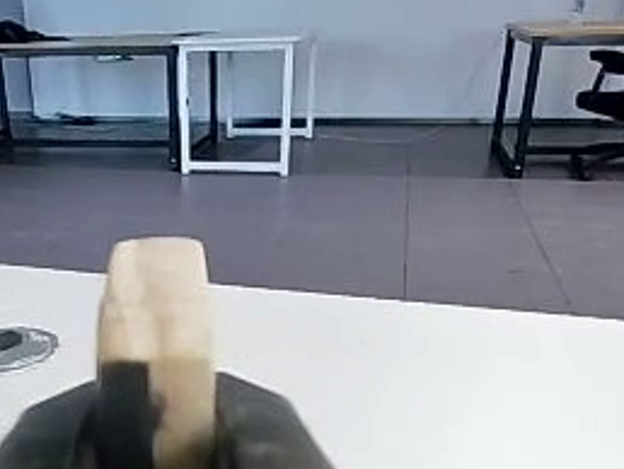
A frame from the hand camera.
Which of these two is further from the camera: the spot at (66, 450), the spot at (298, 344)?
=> spot at (298, 344)
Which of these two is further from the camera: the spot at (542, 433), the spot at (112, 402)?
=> spot at (542, 433)
